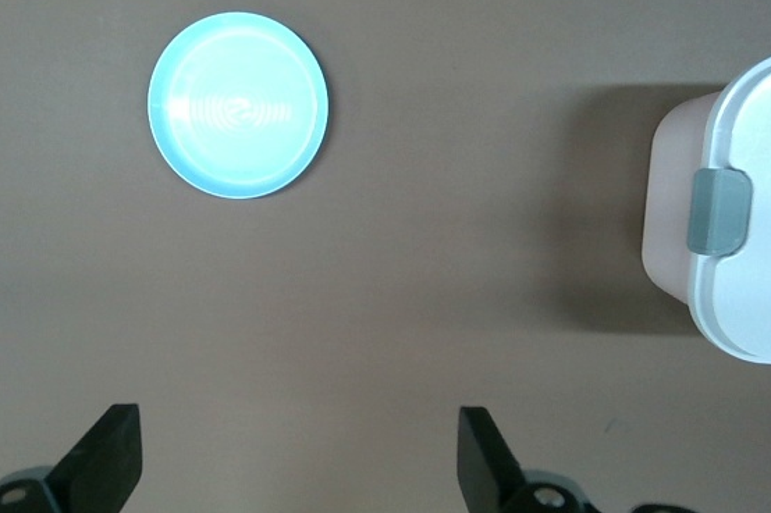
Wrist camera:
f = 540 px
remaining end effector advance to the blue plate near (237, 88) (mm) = 404
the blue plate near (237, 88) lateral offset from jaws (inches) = 3.5 left
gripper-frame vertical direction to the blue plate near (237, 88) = up
